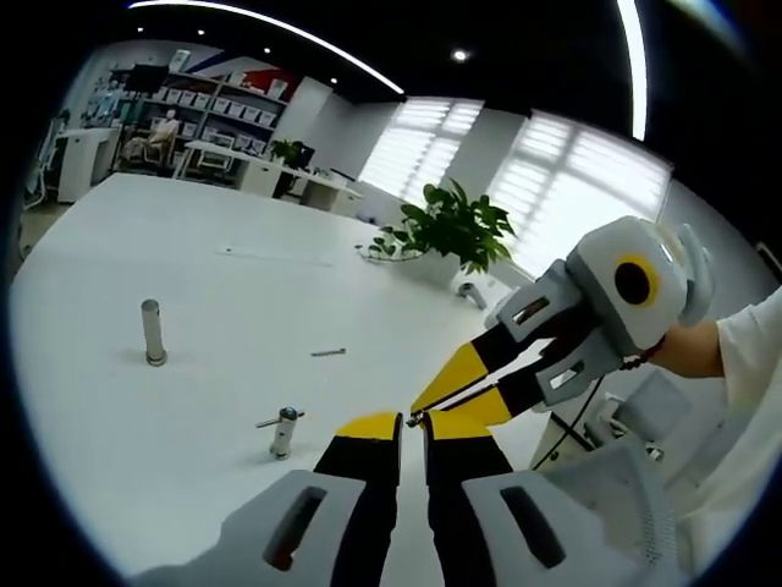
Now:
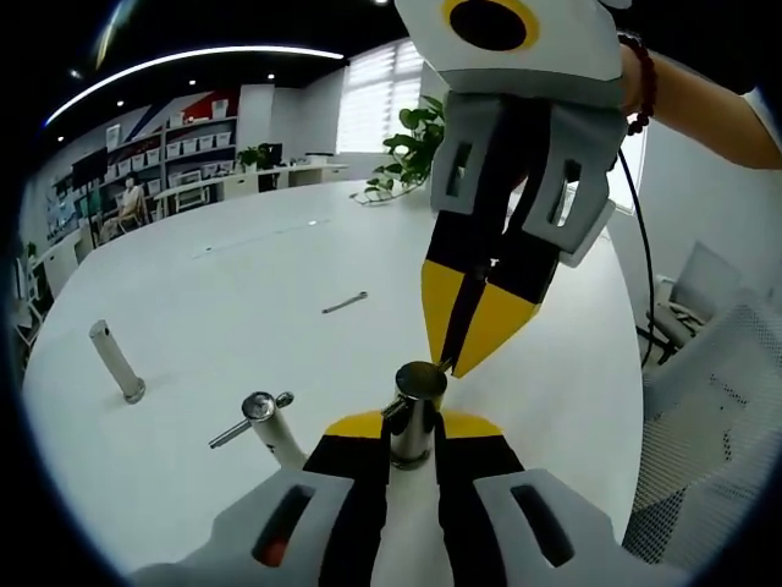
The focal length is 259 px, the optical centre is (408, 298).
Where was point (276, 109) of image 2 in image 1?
[324, 113]
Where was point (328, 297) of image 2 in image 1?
[318, 342]
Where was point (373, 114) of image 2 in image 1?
[405, 158]
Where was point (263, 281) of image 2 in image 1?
[272, 307]
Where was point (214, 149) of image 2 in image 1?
[254, 124]
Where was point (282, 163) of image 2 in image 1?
[307, 168]
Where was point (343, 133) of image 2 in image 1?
[372, 165]
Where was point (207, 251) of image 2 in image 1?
[227, 250]
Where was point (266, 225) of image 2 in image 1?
[281, 247]
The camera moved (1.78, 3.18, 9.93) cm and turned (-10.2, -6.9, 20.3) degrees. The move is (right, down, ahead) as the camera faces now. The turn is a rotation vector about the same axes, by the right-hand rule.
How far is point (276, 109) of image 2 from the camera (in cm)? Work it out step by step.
Same point in image 1: (324, 113)
Lens distortion: too large to triangulate
Estimated depth ~ 366.5 cm
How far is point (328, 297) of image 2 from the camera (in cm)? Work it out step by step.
Same point in image 1: (318, 342)
Lens distortion: small
Corrected for the turn = (318, 342) rotated by (10.2, 6.9, -20.3) degrees = (364, 317)
Disparity in x = 364 - 328 = 36 px
Pixels from centre = 364 - 408 = -44 px
Depth = (focal length * move right - pixels from centre * move ahead) / disparity = (259 * 1.78 - (-44) * 9.93) / 36 = (461.02 - (-436.92)) / 36 = 897.94 / 36 = 24.9 cm
